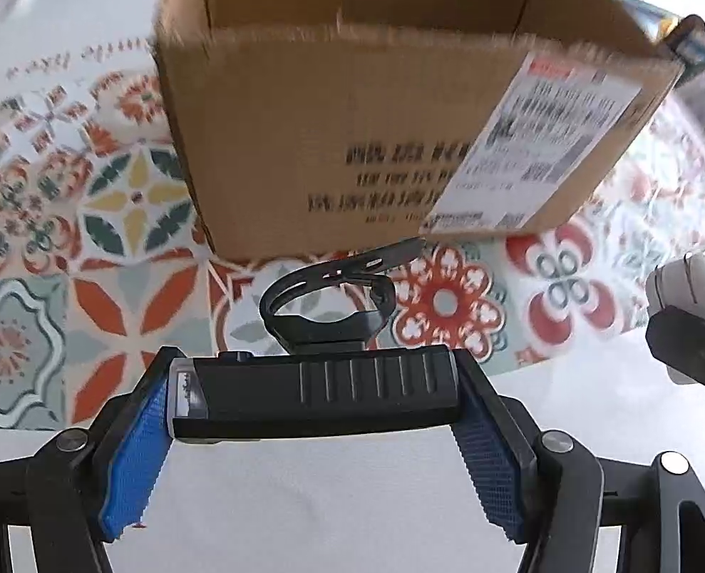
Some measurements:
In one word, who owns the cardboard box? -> Unknown
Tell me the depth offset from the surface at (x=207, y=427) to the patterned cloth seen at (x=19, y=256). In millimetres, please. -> 138 millimetres.
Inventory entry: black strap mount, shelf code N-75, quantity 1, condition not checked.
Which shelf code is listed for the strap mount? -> N-75
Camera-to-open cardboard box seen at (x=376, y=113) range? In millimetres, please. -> 157 millimetres.
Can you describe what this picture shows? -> A robot gripper with blue pads holds a black ribbed object with a strap loop, in front of an open cardboard box on a colorful tile-patterned covering.
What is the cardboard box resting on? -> A patterned cloth
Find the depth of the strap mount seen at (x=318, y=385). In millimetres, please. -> 104 millimetres.
